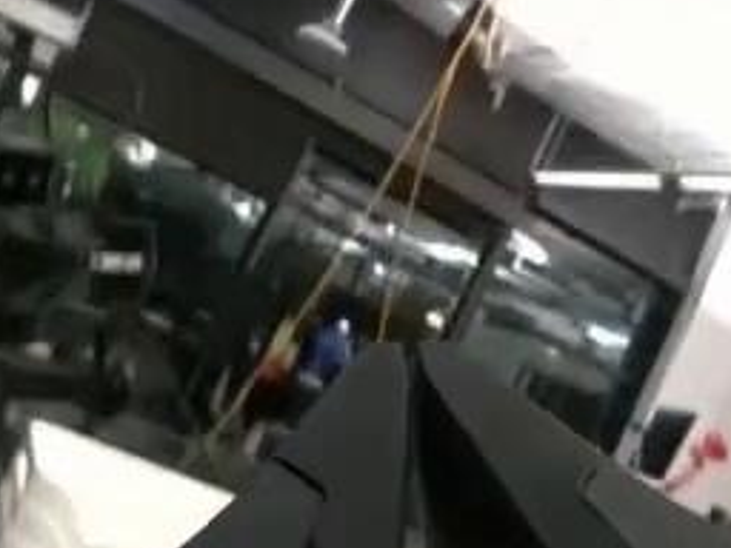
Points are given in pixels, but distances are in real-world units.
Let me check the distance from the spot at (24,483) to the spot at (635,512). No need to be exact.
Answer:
0.6 m.
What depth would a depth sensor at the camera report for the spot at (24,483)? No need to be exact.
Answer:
0.6 m.
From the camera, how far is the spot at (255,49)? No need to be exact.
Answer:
5.0 m.
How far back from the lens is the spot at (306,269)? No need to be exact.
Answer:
5.1 m.
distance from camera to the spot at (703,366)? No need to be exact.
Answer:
5.2 m.
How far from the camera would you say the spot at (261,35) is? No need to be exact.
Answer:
5.0 m.
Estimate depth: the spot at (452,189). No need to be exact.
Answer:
5.3 m.
